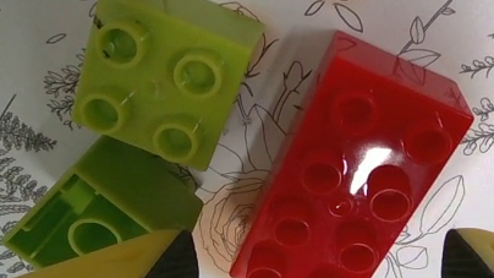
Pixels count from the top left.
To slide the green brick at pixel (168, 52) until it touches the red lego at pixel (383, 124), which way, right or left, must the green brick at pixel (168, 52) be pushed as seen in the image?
right
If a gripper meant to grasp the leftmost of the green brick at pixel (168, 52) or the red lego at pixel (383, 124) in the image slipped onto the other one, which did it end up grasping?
the red lego
